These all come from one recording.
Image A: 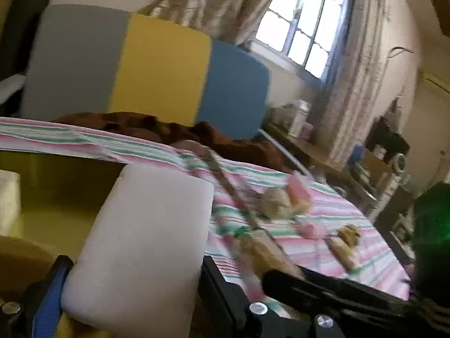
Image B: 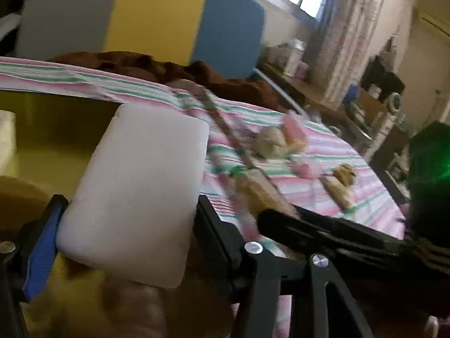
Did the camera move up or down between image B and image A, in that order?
Up.
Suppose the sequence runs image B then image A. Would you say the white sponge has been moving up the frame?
No.
